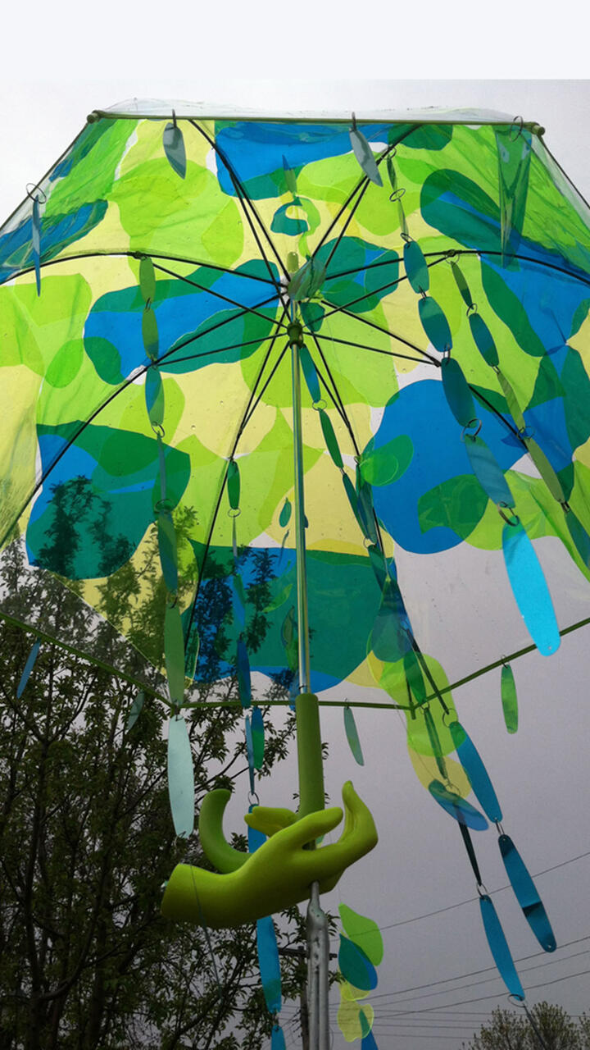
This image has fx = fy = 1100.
**Question:** Which of pixel x=30, y=383 and the hanging leaf-shaped plastic @ x=530, y=588 is the camera farther from?
**Answer:** Pixel x=30, y=383 lies farther out.

**Question:** Let me know whether the green plastic leaf @ x=180, y=777 is farther from the camera than 200 cm.
**Answer:** No

**Question:** Please determine how far apart the green plastic leaf @ x=180, y=777 and pixel x=434, y=179 are.
**Answer:** I'd say 73.1 cm.

**Question:** Estimate the camera's range to pixel x=81, y=394.
**Answer:** Estimated at 141.8 cm.

**Question:** Depth reading at pixel x=197, y=901?
**Answer:** Estimated at 93.8 cm.

**Question:** Could you tell me how far apart the hanging leaf-shaped plastic @ x=530, y=588 and pixel x=197, y=901 really are?
**Answer:** That's roughly 39.4 cm.

